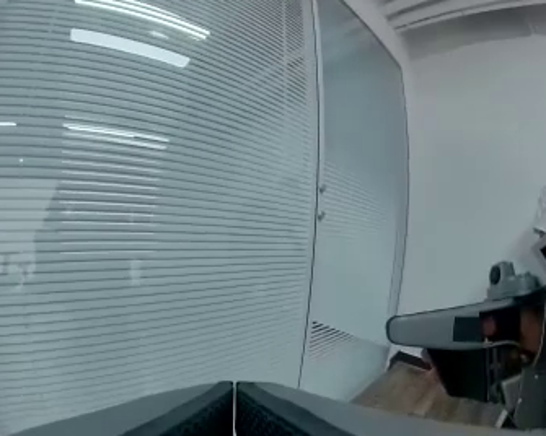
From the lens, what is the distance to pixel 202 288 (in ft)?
2.129

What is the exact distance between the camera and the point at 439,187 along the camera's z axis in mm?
1771

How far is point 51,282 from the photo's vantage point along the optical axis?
388 mm

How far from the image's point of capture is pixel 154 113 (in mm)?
572

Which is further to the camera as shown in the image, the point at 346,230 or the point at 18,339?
the point at 346,230

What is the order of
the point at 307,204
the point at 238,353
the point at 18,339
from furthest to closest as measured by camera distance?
the point at 307,204, the point at 238,353, the point at 18,339

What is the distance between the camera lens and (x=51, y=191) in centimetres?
40.3

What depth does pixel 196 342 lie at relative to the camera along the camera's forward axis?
62.5cm

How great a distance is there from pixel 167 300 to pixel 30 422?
1.618ft

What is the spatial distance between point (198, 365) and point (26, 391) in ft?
1.553

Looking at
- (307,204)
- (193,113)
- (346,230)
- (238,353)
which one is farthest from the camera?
(346,230)

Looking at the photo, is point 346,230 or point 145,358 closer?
point 145,358

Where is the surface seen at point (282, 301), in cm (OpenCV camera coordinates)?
(4.1, 30.5, 86.7)

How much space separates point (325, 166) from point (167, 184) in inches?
26.27

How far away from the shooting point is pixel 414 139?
1881 millimetres

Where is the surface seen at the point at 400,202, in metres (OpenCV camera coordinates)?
(0.879, -0.125, 1.671)

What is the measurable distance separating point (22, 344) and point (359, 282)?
54.13 inches

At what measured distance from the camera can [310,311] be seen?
96.7 cm

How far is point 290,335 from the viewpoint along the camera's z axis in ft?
2.956

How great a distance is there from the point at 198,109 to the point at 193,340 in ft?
2.174

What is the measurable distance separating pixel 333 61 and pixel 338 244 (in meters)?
0.884

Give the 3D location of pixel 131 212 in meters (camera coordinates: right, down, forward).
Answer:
(-0.332, -0.023, 0.525)

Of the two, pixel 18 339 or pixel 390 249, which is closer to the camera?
pixel 18 339
